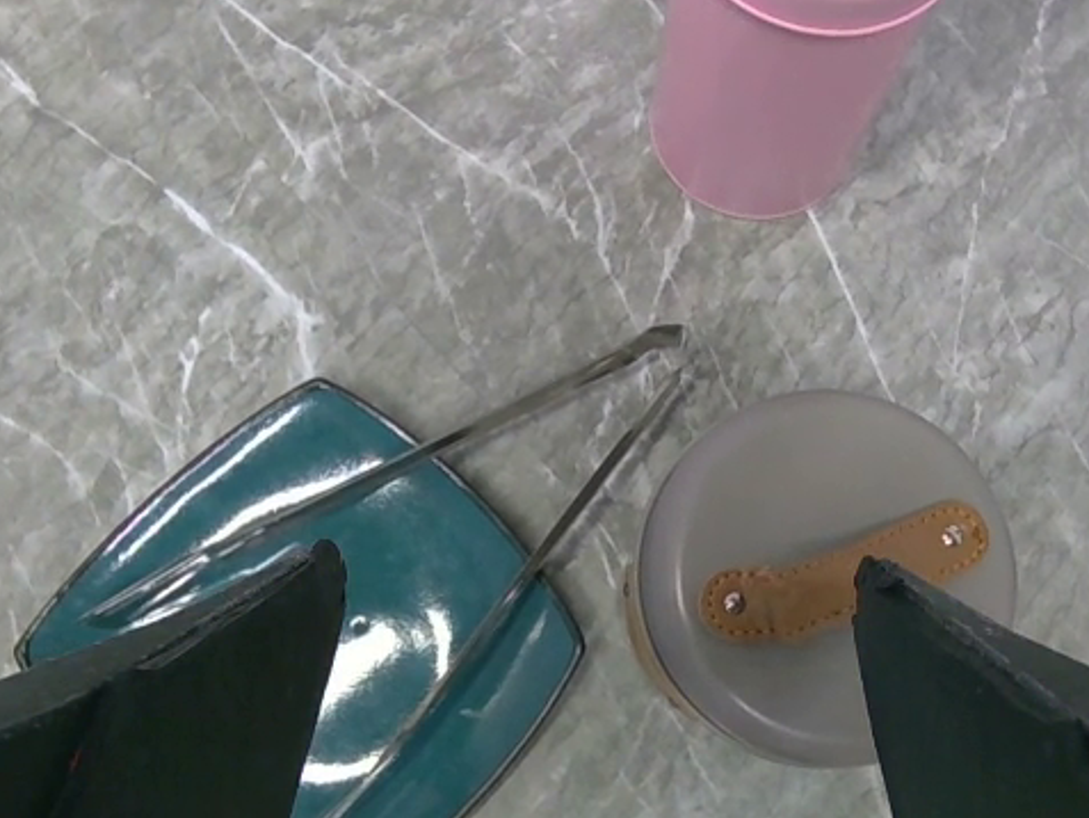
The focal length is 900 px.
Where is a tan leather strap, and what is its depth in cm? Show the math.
Pixel: (749, 604)
Endpoints: (706, 622), (987, 533)
Size in pixels = √((987 − 706)² + (622 − 533)²) = 295 px
Actual size ≈ 8.2 cm
Depth = focal length × actual size / size in pixels = 900 × 8.2 / 295 = 25.0 cm
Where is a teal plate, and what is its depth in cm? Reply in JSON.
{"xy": [430, 554], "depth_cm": 38.1}
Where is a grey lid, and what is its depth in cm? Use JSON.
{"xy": [800, 474], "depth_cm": 24.8}
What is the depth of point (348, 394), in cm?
38.9
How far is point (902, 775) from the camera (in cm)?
12.4
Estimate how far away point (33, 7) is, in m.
0.444
